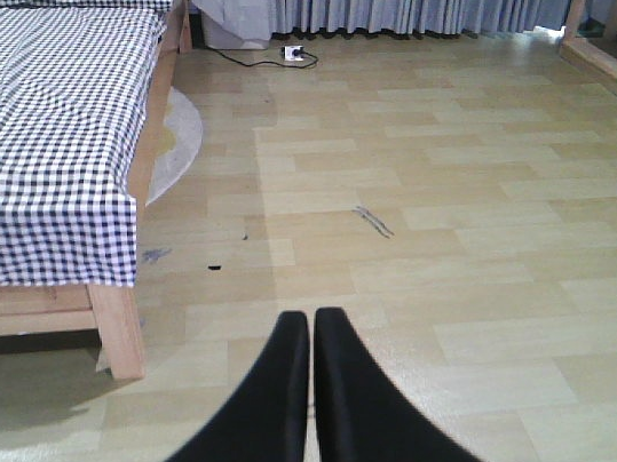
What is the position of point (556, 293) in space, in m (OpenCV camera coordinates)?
(0.648, 0.162, 1.495)

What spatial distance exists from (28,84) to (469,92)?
6.366ft

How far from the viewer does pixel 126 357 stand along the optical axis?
3.885 feet

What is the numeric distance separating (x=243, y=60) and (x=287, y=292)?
5.727ft

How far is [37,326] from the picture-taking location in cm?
110.9

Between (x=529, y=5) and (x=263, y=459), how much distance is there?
11.654ft

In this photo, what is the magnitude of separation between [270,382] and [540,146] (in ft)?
7.470

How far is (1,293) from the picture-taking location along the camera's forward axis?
1055mm

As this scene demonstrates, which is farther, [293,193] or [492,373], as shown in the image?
[293,193]

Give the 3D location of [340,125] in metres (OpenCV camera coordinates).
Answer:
(0.129, -0.426, 2.263)

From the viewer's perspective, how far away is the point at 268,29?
2.899 m

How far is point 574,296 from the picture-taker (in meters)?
1.484

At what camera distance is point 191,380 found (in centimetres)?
122.8

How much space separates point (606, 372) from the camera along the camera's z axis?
1290mm

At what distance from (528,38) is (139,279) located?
274.6 centimetres

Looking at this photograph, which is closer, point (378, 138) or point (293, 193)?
point (293, 193)

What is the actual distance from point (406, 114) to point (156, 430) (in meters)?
1.673

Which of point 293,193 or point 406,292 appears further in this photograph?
point 293,193

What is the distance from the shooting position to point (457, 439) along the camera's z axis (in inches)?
44.95

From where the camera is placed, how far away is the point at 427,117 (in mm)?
2348

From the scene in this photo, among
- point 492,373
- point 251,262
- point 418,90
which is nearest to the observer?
point 492,373

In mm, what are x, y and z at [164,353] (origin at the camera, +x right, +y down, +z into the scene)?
(-322, 275, 1286)

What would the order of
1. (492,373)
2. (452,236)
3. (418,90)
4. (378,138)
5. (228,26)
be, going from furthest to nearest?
(228,26) > (418,90) > (378,138) > (452,236) > (492,373)
